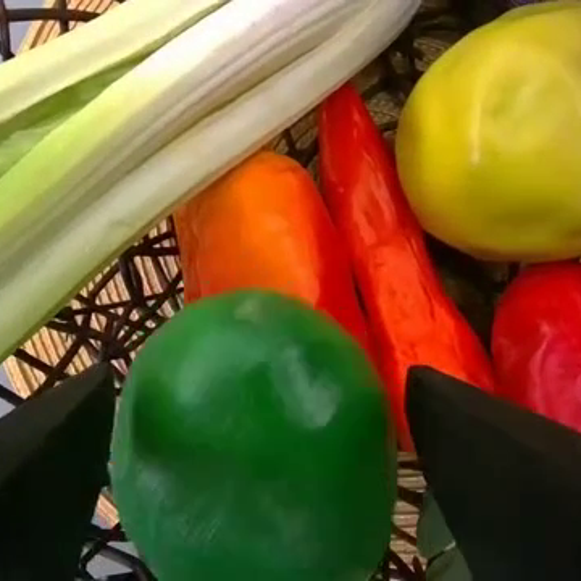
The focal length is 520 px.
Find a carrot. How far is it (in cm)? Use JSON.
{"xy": [257, 226], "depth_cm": 16.4}
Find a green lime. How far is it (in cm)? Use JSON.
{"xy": [249, 436], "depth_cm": 10.0}
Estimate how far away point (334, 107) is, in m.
0.197
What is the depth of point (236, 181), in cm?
16.7
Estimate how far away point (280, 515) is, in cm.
9.9
